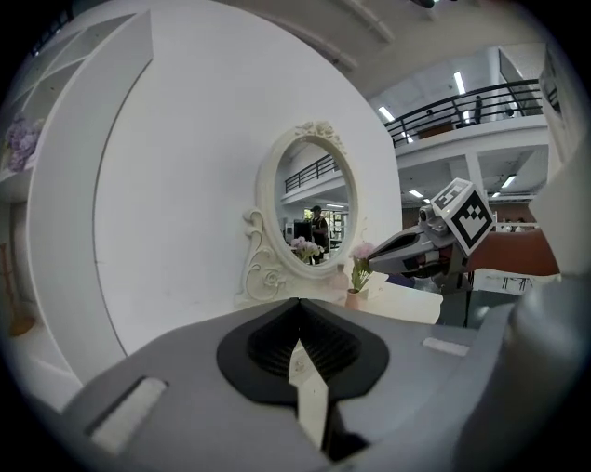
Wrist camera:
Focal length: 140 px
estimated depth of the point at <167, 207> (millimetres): 336
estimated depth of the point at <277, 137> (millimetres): 486
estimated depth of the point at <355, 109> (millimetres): 748
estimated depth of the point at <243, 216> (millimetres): 452
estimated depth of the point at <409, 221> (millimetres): 5344
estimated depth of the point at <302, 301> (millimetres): 104
